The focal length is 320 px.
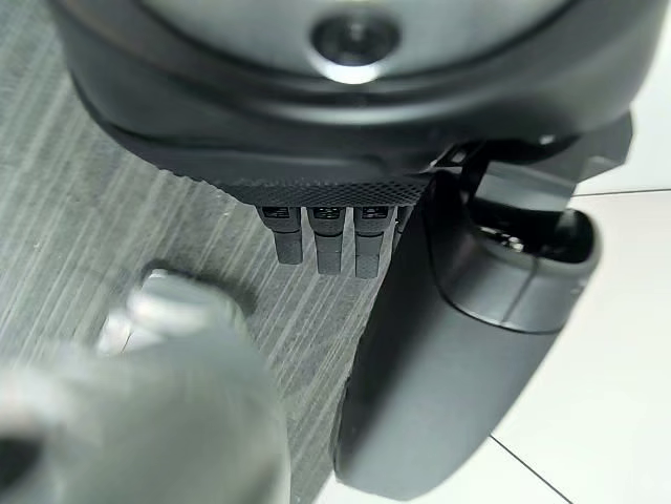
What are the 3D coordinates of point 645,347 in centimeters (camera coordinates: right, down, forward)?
(32.7, 9.2, 35.3)

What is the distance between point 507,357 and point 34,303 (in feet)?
2.35

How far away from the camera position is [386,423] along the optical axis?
3.22 inches

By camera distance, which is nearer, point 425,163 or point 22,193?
point 425,163

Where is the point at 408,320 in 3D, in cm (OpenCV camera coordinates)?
(1.2, 1.2, 6.9)

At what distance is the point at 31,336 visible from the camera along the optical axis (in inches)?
20.74

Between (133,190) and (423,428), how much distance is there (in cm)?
59.4

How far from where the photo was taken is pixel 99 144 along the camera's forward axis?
18.13 inches

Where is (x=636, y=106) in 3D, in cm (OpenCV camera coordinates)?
(29.6, -16.4, 32.8)

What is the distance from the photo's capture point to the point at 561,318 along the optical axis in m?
0.06

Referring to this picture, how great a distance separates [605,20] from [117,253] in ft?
2.12

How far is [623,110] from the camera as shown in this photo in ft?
0.18

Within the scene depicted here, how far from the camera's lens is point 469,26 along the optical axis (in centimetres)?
4.4

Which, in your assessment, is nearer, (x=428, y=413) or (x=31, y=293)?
(x=428, y=413)

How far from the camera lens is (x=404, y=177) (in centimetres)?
7.8

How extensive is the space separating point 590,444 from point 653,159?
0.34m

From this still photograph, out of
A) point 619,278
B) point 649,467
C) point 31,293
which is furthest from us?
point 31,293

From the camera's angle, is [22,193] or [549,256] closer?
[549,256]

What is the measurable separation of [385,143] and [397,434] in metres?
0.07

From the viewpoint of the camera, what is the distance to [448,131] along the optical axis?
0.06 meters

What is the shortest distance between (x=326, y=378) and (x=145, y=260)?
0.43 metres

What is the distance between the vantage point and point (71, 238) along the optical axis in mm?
509

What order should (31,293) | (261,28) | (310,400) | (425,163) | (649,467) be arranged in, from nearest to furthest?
(261,28) → (425,163) → (649,467) → (31,293) → (310,400)
